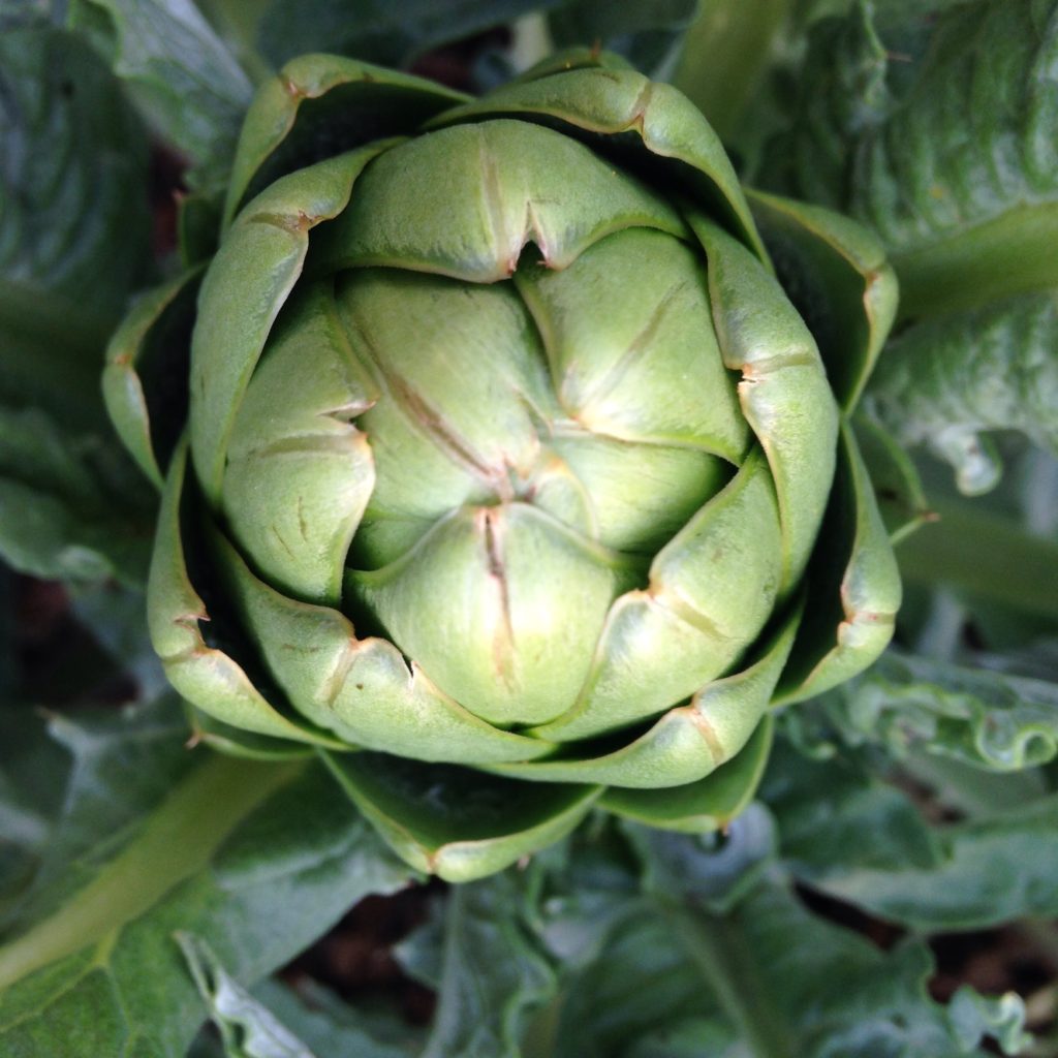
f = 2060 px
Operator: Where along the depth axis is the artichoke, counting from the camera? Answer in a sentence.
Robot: The artichoke sits about 24.5 centimeters away.
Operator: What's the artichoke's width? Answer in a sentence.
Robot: I'd estimate 10.0 centimeters.
